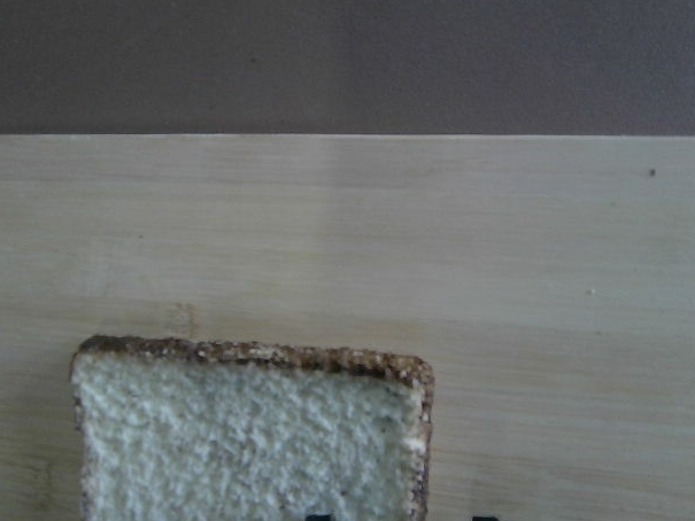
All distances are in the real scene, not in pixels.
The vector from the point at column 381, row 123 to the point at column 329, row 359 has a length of 3.0 inches.
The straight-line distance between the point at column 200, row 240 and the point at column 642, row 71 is 5.7 inches.
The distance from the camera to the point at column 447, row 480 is 6.2 inches.
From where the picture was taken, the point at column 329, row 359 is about 6.1 inches away.
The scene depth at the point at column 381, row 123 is 6.8 inches.
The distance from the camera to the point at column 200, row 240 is 6.7 inches.
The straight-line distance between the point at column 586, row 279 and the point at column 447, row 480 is 2.8 inches.
